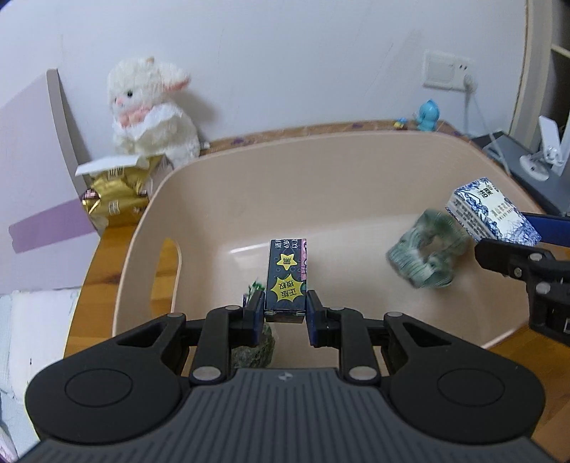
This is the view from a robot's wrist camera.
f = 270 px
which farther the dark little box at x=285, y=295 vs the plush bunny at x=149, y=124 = plush bunny
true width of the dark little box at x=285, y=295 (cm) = 2
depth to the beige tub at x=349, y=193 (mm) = 277
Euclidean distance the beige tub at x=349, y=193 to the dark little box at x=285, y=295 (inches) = 7
